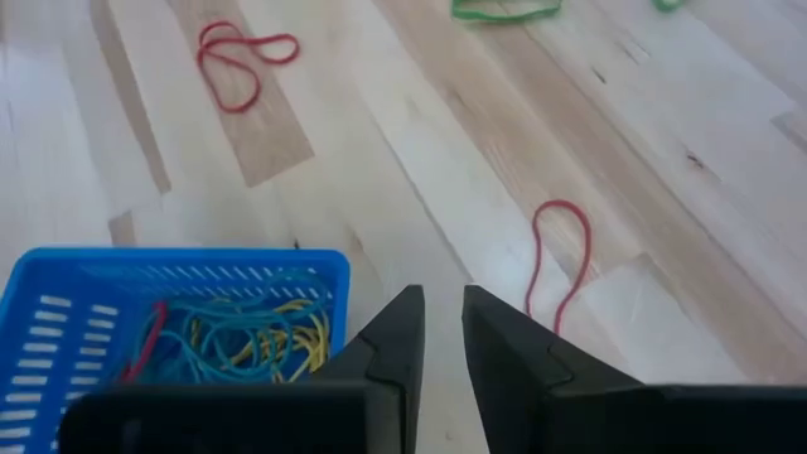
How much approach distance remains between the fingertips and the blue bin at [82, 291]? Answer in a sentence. Depth-wise, along the approach, the blue bin at [82, 291] lies in front of the fingers by 0.083 metres.
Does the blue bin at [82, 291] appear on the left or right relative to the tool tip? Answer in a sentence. Aligning the TCP with the blue bin at [82, 291] requires a shift to the left.
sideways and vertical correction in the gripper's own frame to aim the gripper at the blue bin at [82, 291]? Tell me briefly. The gripper should go 0.173 metres left and 0.045 metres down.
